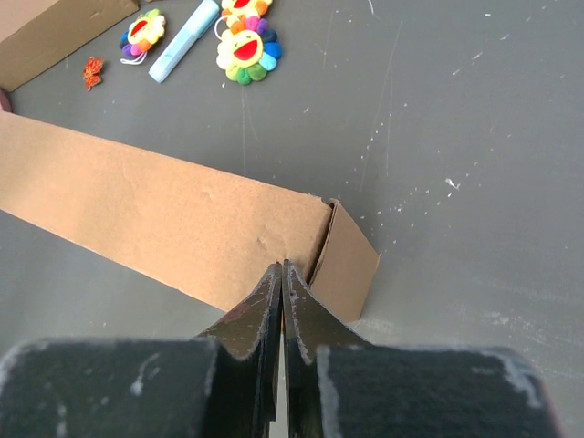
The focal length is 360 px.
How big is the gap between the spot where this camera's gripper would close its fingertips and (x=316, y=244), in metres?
0.020

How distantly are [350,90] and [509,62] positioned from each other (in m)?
0.141

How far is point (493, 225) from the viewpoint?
292 mm

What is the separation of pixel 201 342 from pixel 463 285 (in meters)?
0.301

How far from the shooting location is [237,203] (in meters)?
0.171

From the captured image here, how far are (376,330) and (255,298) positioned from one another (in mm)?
232

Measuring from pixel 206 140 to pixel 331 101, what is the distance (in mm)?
148

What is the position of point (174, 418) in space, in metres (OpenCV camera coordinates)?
(-0.010, 0.016, 0.029)

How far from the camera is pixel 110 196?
0.634ft

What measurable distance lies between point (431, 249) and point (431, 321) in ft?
0.197

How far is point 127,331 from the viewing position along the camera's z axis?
39.6 cm

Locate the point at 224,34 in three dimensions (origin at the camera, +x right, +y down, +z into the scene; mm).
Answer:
(-77, -213, 401)

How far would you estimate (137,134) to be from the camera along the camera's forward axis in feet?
1.470

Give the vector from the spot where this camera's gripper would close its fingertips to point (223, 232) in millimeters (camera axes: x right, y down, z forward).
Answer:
(-29, -15, 19)

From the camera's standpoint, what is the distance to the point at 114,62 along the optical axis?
489 millimetres

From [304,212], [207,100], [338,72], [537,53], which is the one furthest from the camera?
[207,100]

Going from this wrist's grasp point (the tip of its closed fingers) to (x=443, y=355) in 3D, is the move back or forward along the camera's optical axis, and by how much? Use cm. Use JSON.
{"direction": "back", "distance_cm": 11.6}

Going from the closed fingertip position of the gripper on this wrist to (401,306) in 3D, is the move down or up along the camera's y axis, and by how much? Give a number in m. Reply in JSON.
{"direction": "down", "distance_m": 0.052}

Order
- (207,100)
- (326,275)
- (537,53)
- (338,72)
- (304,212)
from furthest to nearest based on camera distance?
(207,100) > (338,72) > (537,53) > (326,275) > (304,212)

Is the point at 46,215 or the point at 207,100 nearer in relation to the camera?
the point at 46,215

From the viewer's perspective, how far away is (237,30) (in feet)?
1.290

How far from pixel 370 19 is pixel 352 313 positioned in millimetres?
296

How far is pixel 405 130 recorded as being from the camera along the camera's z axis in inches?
13.09

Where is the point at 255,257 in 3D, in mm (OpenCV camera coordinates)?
(-16, 16, 160)

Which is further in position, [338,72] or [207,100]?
[207,100]

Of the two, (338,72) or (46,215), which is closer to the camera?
(46,215)

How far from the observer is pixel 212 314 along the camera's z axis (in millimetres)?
364
